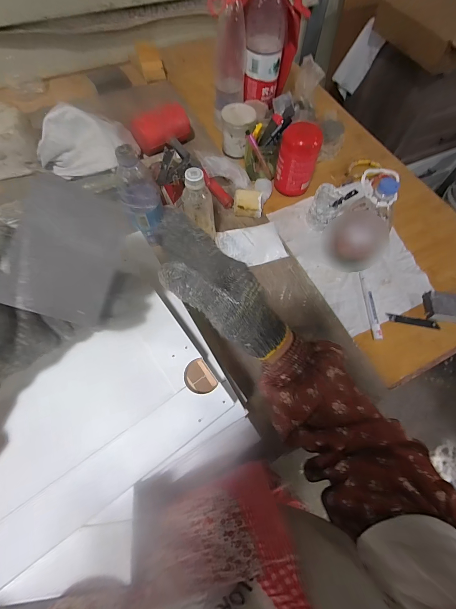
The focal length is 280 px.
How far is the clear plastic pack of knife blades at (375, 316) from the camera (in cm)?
52.2
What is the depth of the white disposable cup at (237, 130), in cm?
68.2
